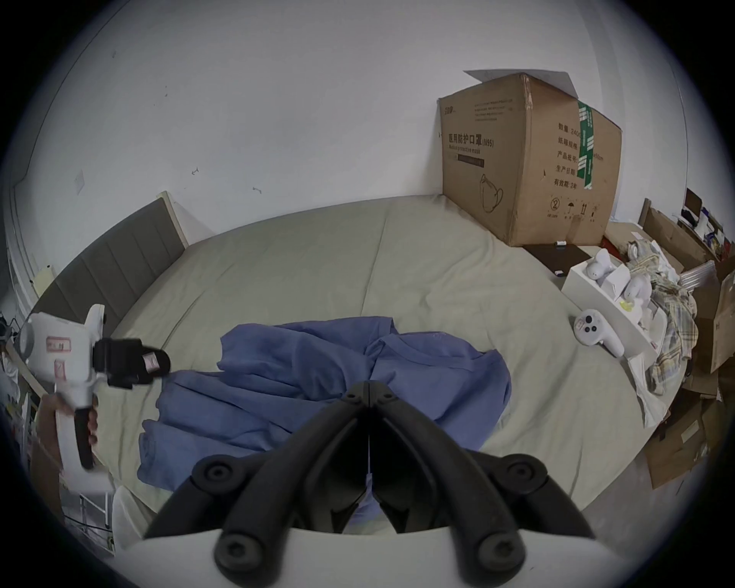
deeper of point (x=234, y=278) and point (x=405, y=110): Point (x=405, y=110)
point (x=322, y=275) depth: 502mm
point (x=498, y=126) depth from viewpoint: 419mm
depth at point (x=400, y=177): 943mm
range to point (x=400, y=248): 561mm
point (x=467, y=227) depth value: 637mm
